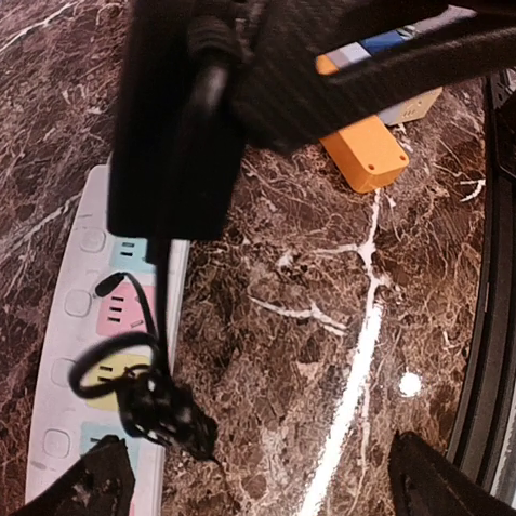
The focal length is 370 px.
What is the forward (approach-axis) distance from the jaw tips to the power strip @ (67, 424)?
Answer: 5.9 cm
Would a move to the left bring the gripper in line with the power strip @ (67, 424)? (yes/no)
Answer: yes
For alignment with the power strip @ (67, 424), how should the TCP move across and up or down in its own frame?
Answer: 10.8 cm to the left, then 6.7 cm down
